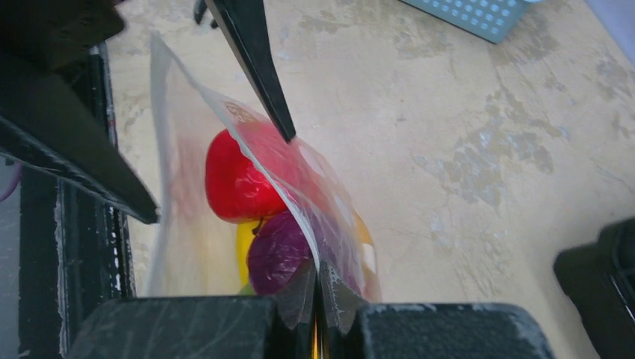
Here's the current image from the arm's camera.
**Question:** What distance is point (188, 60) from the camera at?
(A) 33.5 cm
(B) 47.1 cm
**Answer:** B

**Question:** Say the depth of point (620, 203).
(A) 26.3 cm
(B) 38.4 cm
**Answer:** B

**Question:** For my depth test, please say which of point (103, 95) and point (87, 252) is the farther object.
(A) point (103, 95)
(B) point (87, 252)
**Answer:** A

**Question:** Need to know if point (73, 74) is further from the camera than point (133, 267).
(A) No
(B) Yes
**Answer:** B

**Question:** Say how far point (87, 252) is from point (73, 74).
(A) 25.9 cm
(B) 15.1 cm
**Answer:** A

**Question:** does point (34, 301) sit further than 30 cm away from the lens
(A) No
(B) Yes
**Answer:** B

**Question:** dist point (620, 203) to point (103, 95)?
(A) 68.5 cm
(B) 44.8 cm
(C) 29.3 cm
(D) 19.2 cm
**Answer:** A

